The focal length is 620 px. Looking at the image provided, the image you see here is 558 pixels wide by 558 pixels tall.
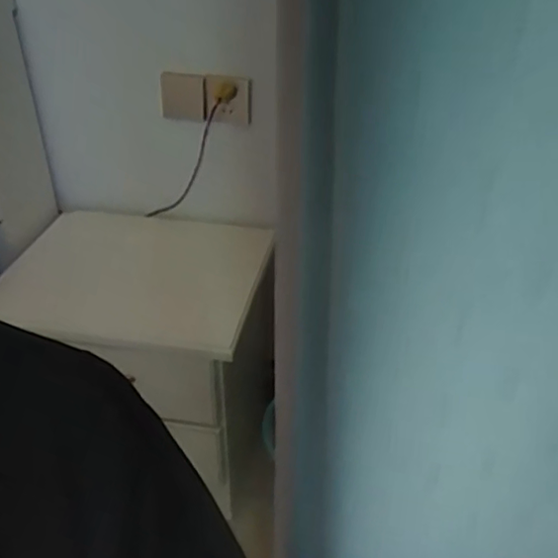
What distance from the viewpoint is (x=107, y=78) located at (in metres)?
1.122

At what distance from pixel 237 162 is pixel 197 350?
1.223ft

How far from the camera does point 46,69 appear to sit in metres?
1.146

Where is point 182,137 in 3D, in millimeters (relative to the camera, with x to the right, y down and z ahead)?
(-181, -267, 1164)

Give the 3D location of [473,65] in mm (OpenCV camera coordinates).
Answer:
(27, -29, 85)

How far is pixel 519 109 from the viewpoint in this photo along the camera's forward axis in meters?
0.092

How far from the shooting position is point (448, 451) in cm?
16.6

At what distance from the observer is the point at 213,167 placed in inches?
46.62

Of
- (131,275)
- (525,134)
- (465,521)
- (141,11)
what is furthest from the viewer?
(131,275)

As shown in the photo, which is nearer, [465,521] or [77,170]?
[465,521]

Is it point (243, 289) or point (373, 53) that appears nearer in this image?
point (373, 53)

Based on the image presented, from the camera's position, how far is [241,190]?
118.8 centimetres

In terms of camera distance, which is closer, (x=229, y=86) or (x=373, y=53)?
(x=373, y=53)

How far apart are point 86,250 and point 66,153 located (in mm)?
201

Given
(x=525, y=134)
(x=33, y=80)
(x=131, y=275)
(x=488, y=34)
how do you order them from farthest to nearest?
(x=131, y=275) > (x=33, y=80) > (x=525, y=134) > (x=488, y=34)

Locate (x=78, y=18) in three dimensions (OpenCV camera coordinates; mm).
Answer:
(-344, -447, 1066)

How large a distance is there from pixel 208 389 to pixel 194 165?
1.438 feet

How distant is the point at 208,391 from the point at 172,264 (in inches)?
13.61

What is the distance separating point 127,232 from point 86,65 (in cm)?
33.4

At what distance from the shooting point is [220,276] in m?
1.249

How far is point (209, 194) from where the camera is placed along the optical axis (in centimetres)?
121.7

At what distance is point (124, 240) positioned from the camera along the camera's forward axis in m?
1.286

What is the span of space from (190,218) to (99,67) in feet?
1.060
